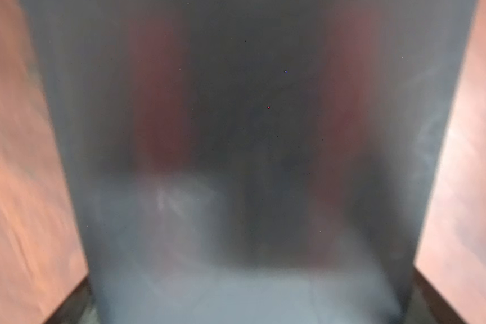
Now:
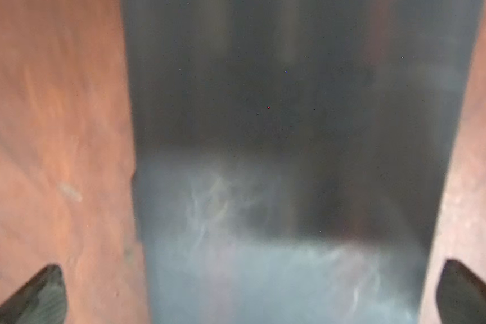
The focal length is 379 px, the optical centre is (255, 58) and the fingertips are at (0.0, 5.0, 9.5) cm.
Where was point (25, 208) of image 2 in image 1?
out of view
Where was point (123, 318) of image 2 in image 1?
[43, 161]
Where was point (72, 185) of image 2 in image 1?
out of view
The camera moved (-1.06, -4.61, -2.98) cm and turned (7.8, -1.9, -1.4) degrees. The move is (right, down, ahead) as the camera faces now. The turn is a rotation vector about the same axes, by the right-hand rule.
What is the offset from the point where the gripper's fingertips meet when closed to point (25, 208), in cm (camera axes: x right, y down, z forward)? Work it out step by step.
Same point in image 1: out of view, so can't triangulate
Depth by eye ~ 12.1 cm
Right of the camera ~ -7.3 cm
Down from the camera ~ 4.5 cm
From the fingertips = (right, down, depth) - fingertips = (-7.3, 4.5, 12.1) - (0.0, 5.0, 9.5) = (-7.3, -0.5, 2.6) cm
Would closing now pinch that exact spot? no
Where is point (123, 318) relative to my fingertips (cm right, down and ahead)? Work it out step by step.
Same point in image 1: (43, 161)
Lens distortion: small, but non-square pixels can throw off triangulation
Depth by eye ~ 13.4 cm
Right of the camera ~ -4.7 cm
Down from the camera ~ 8.6 cm
From the fingertips = (right, down, depth) - fingertips = (-4.7, 8.6, 13.4) - (0.0, 5.0, 9.5) = (-4.7, 3.6, 3.9) cm
Would closing now pinch that exact spot? no
